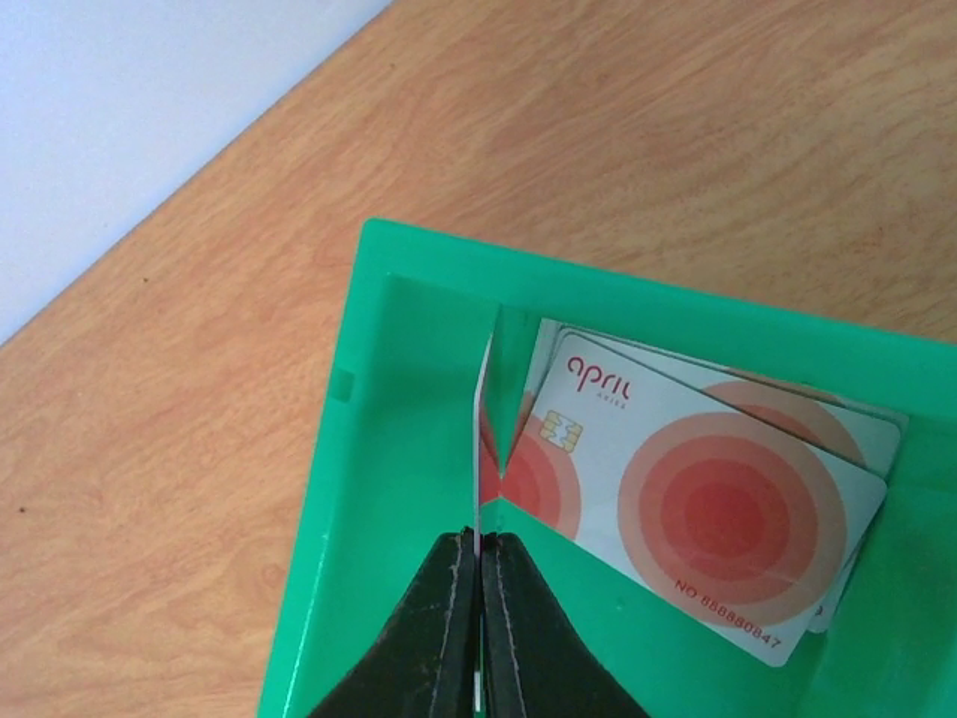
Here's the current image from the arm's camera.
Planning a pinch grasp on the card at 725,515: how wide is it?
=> I'd put it at 5.3 cm.
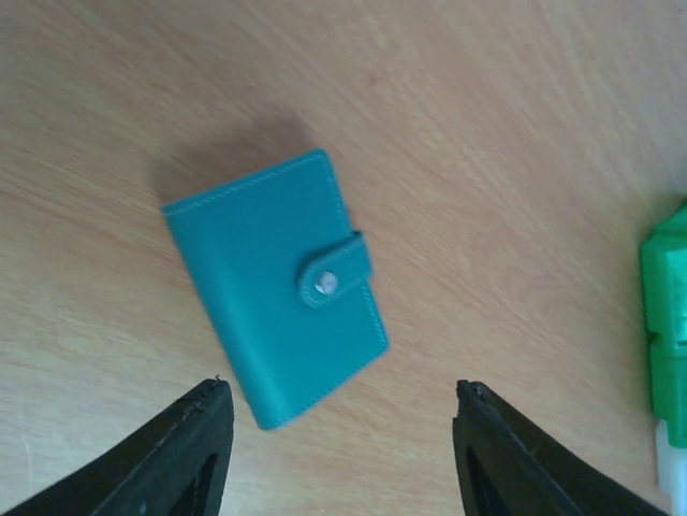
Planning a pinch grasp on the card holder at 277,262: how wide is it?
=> I'd put it at 7.6 cm.
